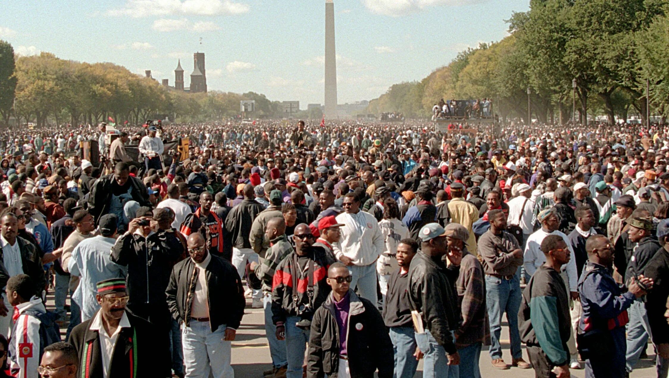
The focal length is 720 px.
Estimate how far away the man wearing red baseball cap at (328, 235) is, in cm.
688.3
